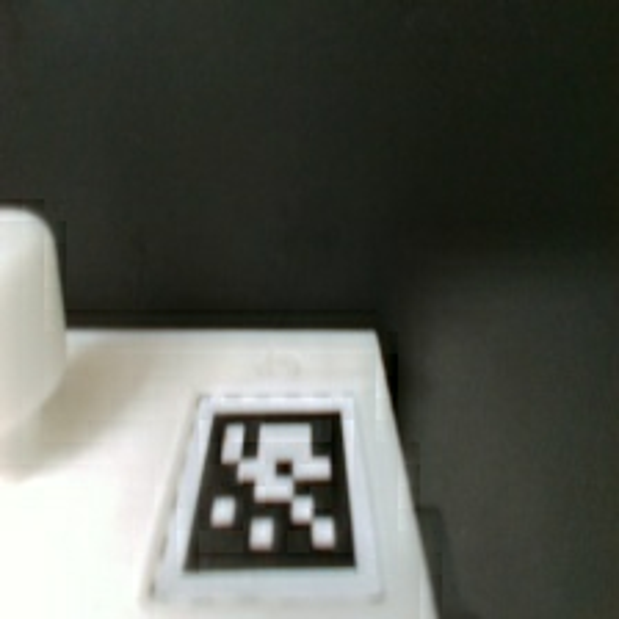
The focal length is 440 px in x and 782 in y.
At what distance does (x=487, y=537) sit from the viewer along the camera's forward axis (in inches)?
3.90

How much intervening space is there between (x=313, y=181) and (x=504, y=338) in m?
0.043

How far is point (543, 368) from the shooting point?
9.0cm

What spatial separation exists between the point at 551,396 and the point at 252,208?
65 mm

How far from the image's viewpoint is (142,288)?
88 mm

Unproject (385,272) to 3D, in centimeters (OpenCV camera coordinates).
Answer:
(1.4, -0.4, 8.6)

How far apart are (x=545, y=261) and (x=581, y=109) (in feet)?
0.055

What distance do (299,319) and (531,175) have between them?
0.153 ft

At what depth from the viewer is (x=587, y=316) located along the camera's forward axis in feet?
0.288

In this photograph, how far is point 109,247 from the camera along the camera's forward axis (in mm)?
86

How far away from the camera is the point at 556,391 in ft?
0.300

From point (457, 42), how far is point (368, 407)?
0.130 feet

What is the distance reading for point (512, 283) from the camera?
0.087 meters

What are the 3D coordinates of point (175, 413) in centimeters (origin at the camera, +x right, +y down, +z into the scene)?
(-2.2, 1.0, 7.0)

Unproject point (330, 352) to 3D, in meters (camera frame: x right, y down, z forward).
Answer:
(0.003, 0.005, 0.080)

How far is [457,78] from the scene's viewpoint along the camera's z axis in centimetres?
7.9

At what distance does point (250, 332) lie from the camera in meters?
0.085

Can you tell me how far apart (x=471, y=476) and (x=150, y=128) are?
0.253ft

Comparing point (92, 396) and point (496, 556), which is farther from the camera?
point (496, 556)
